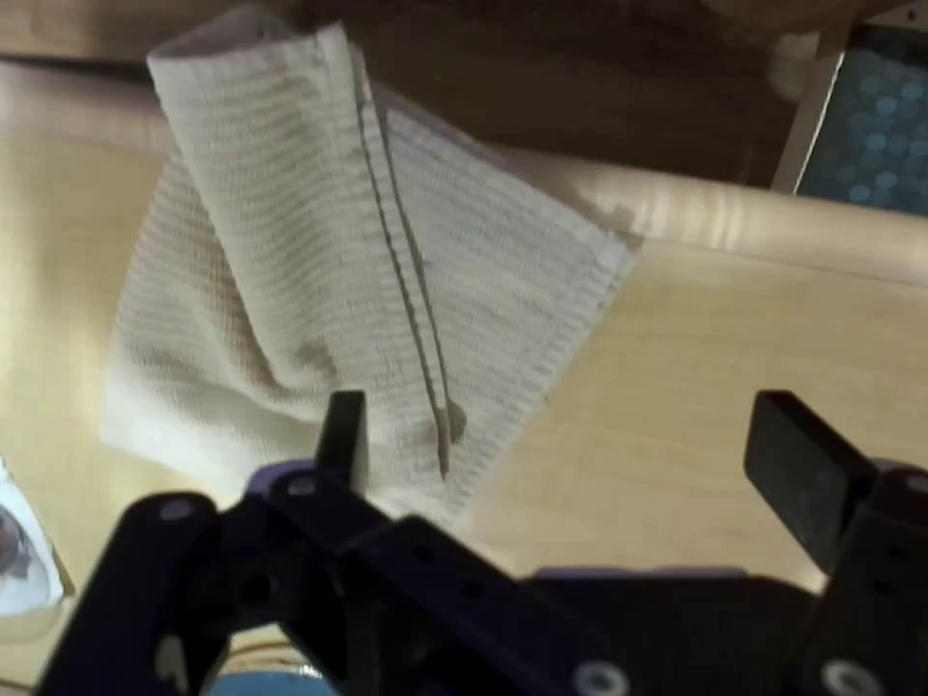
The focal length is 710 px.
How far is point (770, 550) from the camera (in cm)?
35.0
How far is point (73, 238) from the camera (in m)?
0.337
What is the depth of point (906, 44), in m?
0.550
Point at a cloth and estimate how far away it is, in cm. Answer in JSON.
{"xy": [290, 241], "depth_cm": 28.9}
